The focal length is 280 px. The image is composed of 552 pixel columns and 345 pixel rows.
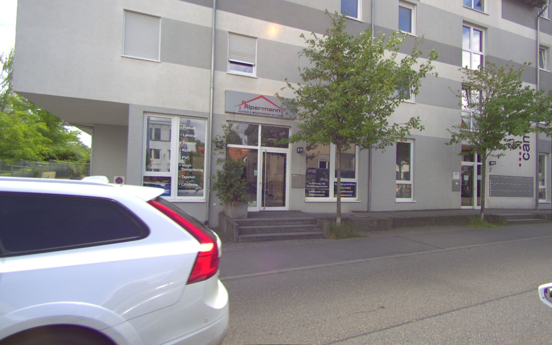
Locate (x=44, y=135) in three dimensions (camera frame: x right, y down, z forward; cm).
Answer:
(-2255, -360, 2732)

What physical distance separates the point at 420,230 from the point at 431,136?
18.1 feet

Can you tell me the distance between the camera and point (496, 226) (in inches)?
405

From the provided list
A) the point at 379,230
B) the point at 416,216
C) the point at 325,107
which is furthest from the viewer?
the point at 416,216

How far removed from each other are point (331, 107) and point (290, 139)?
192 centimetres

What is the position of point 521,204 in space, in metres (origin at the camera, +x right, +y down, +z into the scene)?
(12.95, 1.51, 15.03)

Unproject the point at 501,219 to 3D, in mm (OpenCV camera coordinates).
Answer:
(8847, 1696, 11188)

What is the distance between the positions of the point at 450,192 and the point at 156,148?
12.7m

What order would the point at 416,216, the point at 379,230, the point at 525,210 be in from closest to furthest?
1. the point at 379,230
2. the point at 416,216
3. the point at 525,210

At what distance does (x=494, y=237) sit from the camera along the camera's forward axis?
8.30 metres

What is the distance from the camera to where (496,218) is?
11295mm

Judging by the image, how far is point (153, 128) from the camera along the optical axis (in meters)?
8.81

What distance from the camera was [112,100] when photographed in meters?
8.31

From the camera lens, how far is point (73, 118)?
1091 centimetres

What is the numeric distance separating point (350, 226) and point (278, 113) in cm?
441

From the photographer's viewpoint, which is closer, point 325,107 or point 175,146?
point 325,107

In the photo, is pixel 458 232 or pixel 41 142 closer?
pixel 458 232

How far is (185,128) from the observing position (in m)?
9.16

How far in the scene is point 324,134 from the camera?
346 inches

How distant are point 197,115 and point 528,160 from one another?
17.3 meters

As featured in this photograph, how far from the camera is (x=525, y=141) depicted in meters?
15.2

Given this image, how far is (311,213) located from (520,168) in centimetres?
1316

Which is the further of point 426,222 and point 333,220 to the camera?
point 426,222
